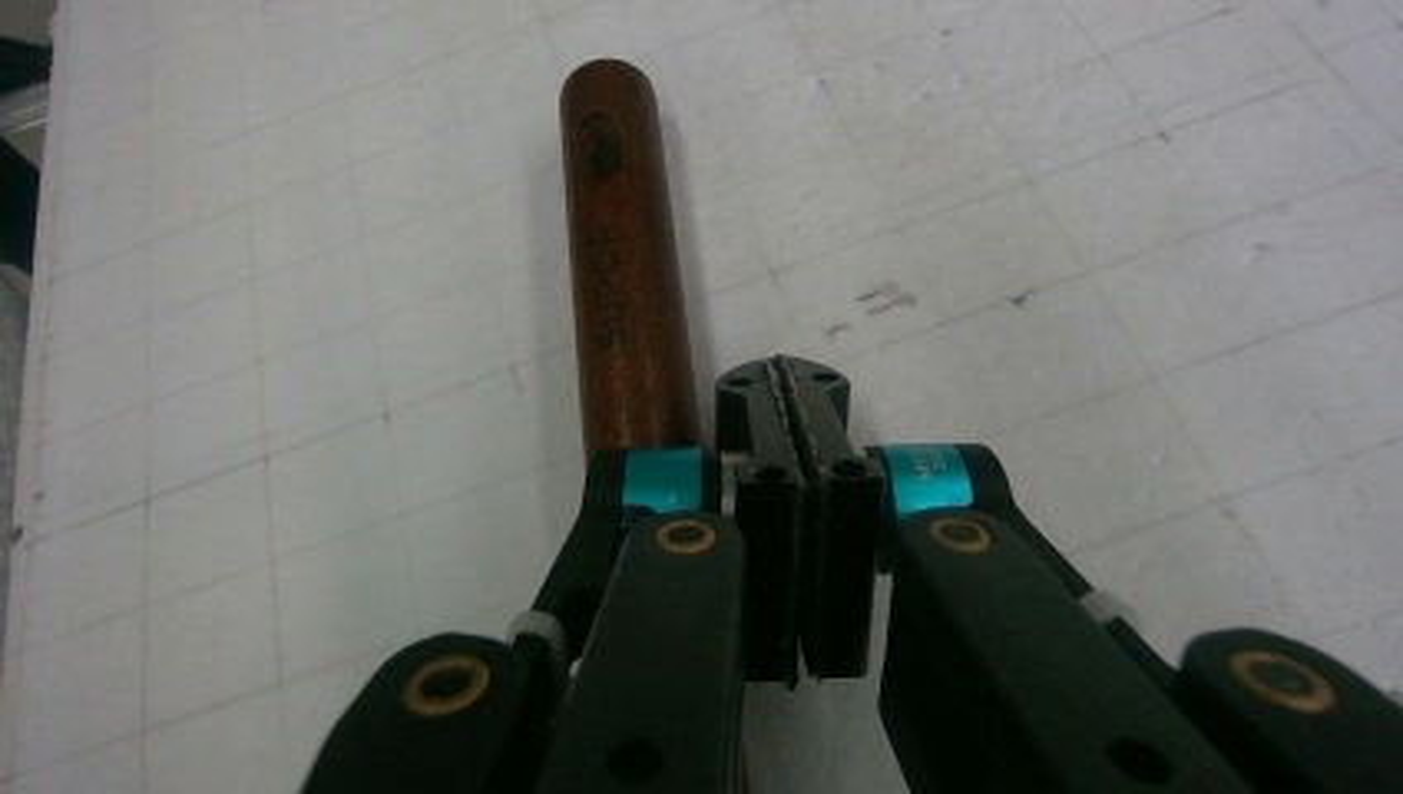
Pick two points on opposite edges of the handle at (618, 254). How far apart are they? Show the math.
Real span ≈ 1.4 cm
Edge pixels: (573, 258), (672, 251)
Apparent span = √((672 - 573)² + (258 - 251)²) = 99 px
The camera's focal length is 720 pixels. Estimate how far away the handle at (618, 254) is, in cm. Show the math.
Distance = focal length × real span / apparent span = 720 × 1.4 / 99 = 10.2 cm
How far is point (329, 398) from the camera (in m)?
0.127
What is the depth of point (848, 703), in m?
0.096
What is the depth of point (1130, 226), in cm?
11.3
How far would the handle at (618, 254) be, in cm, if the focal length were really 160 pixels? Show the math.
Distance = focal length × real span / apparent span = 160 × 1.4 / 99 = 2.3 cm
